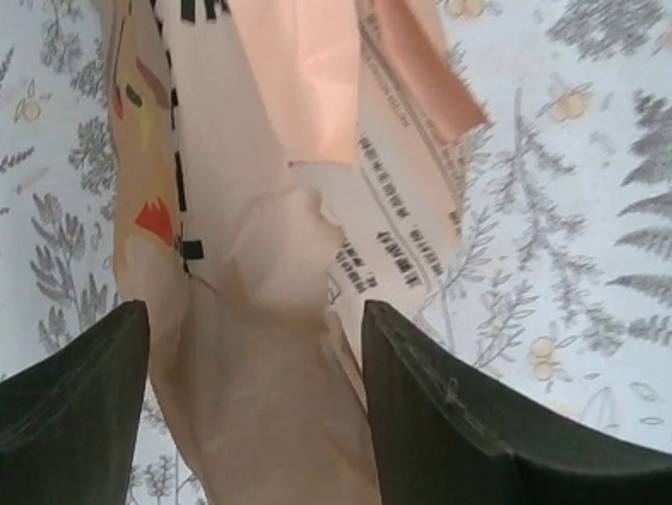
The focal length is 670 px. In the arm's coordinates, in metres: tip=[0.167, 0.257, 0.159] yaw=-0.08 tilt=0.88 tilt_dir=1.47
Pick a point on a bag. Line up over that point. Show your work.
Bag: at (253, 255)
Going straight down, the gripper lands at: (254, 316)
Offset right in the picture ≈ 0.000 m
Offset up in the picture ≈ 0.014 m
Picture right, in the arm's axes = (cos(yaw), sin(yaw)) = (cos(-0.08), sin(-0.08)) = (0.997, -0.080)
Picture up, in the arm's axes = (-sin(yaw), cos(yaw)) = (0.080, 0.997)
Move = offset right · picture right + offset up · picture up = 0.000 · (0.997, -0.080) + 0.014 · (0.080, 0.997) = (0.001, 0.014) m
Goal = tip + move = (0.167, 0.257) + (0.001, 0.014) = (0.168, 0.271) m
Distance to move = √(0.001² + 0.014²) = 0.014 m
Lined up before the move (within 0.02 m)? 0.014 < 0.02, so yes
